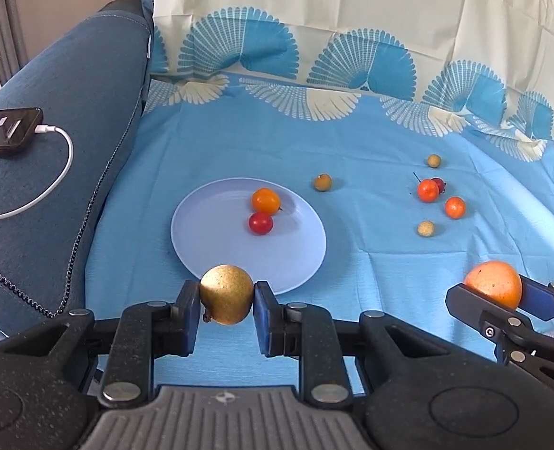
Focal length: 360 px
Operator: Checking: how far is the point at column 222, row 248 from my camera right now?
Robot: 43 cm
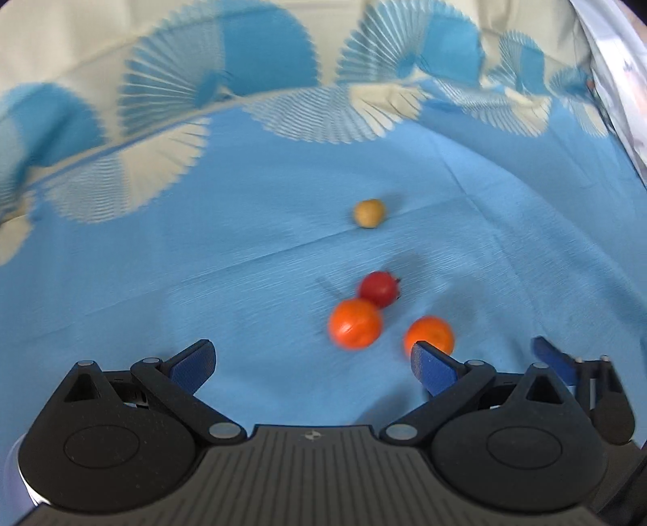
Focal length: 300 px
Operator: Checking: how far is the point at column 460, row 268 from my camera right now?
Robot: 25 cm
